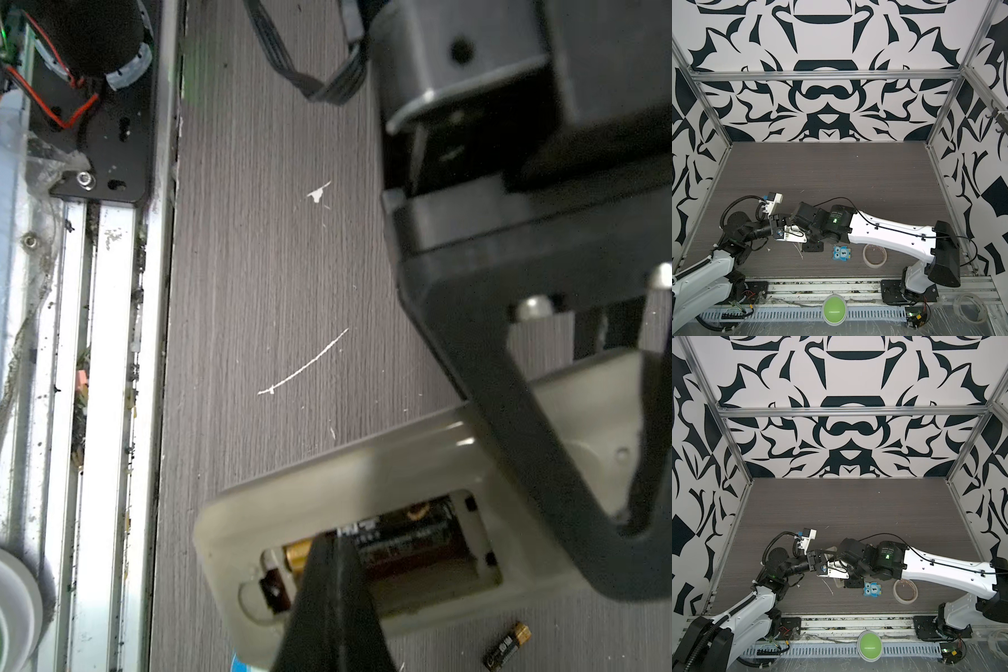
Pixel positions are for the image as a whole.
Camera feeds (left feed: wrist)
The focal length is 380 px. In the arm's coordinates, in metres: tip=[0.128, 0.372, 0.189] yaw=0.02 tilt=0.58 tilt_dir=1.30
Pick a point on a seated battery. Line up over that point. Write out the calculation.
Seated battery: at (406, 541)
Where the gripper would land: (281, 437)
Error right in the image ≈ 0.019 m
Error up in the image ≈ 0.003 m
Image right, in the arm's axes = (cos(yaw), sin(yaw)) = (cos(0.02), sin(0.02)) = (1.000, 0.020)
Image up, in the arm's axes = (-sin(yaw), cos(yaw)) = (-0.020, 1.000)
Move = error right × image right + error up × image up = 0.019 × (1.000, 0.020) + 0.003 × (-0.020, 1.000) = (0.019, 0.003) m
Target = tip + move = (0.128, 0.372) + (0.019, 0.003) = (0.147, 0.375) m
Distance to move = √(0.019² + 0.003²) = 0.019 m
Lined up already (within 0.02 m)? 0.019 < 0.02, so yes
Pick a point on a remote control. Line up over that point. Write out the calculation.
Remote control: at (400, 465)
Where the gripper would land: (281, 437)
Error right in the image ≈ 0.016 m
Error up in the image ≈ 0.022 m, ignoring height (the point only appears below the landing spot because of the viewpoint)
Image right, in the arm's axes = (cos(yaw), sin(yaw)) = (cos(0.02), sin(0.02)) = (1.000, 0.020)
Image up, in the arm's axes = (-sin(yaw), cos(yaw)) = (-0.020, 1.000)
Move = error right × image right + error up × image up = 0.016 × (1.000, 0.020) + 0.022 × (-0.020, 1.000) = (0.016, 0.022) m
Target = tip + move = (0.128, 0.372) + (0.016, 0.022) = (0.144, 0.394) m
Distance to move = √(0.016² + 0.022²) = 0.027 m
Lined up already (within 0.02 m)? 0.027 ≥ 0.02, so no
